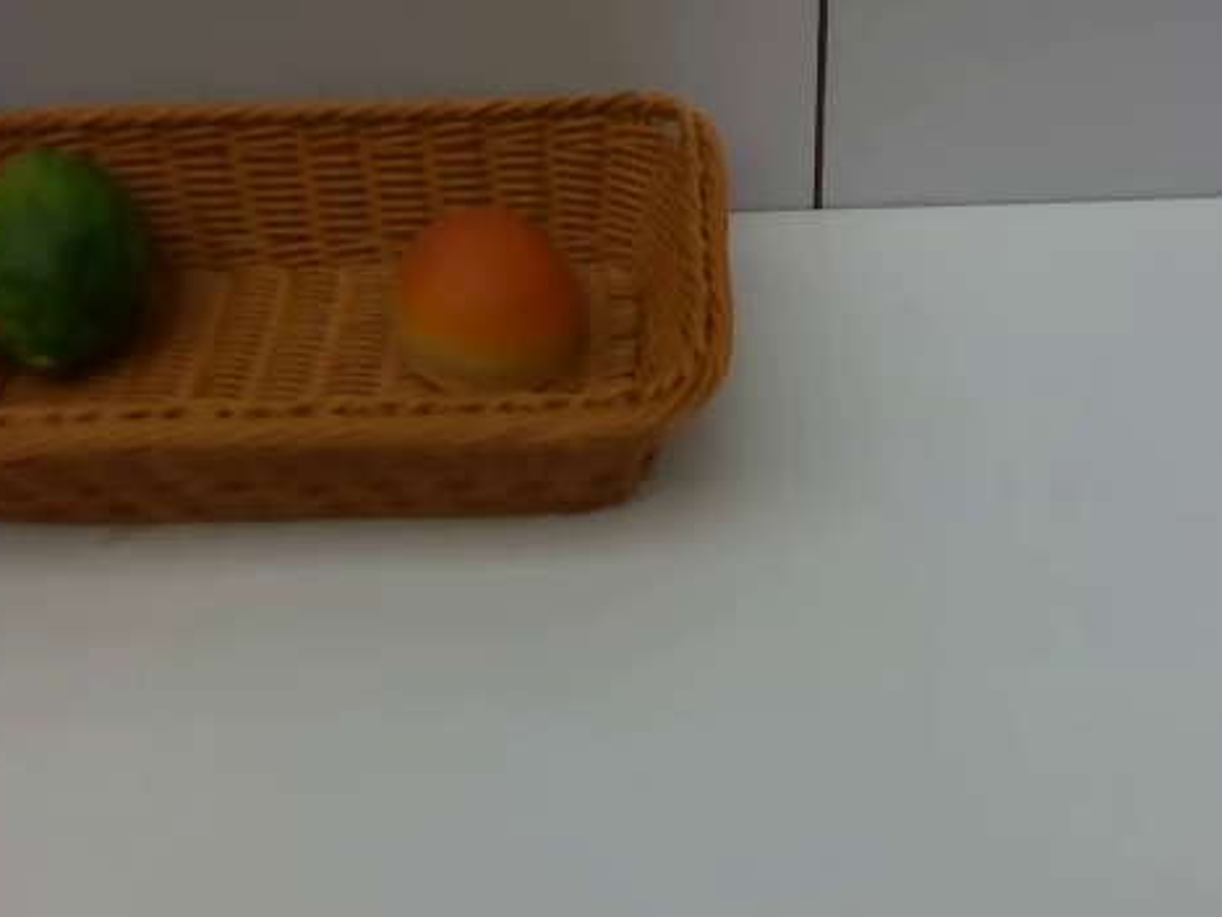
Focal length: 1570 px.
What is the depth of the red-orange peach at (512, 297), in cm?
55.1
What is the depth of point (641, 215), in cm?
61.8
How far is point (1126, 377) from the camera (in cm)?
58.8
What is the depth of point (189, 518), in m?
0.542
